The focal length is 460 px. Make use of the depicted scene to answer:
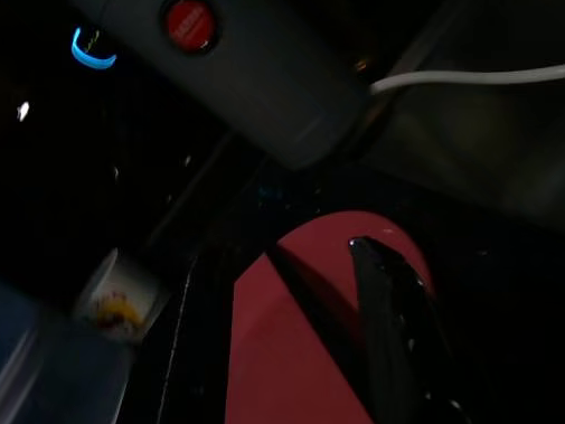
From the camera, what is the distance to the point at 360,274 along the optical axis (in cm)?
9.8

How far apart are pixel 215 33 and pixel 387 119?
17.6 cm

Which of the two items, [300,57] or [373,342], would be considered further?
[300,57]

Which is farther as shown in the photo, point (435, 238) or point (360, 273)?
point (435, 238)

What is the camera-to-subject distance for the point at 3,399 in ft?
1.044

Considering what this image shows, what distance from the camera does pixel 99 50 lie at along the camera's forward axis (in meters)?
0.454

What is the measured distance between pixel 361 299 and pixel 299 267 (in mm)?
204

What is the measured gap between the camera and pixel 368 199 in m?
0.306

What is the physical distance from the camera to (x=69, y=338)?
37.4 centimetres

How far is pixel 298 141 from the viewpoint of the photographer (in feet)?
1.322

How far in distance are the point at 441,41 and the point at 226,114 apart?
0.694 feet

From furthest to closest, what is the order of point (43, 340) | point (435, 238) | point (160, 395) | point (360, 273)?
point (43, 340)
point (435, 238)
point (360, 273)
point (160, 395)

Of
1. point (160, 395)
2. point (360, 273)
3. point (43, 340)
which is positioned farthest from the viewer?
point (43, 340)

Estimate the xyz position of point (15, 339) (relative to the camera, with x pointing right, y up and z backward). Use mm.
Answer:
(-221, -105, -366)

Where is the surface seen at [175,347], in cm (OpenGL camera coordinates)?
(-1.7, -2.1, -7.0)

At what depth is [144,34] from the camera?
353 millimetres

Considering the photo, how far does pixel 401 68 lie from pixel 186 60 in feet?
0.669

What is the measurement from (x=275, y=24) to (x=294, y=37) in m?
0.020

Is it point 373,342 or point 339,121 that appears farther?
point 339,121

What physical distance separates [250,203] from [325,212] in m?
0.146

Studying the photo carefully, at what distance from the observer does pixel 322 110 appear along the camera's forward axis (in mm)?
390

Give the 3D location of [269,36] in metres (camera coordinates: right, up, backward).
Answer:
(-0.011, 0.140, -0.358)

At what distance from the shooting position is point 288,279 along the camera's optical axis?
288mm
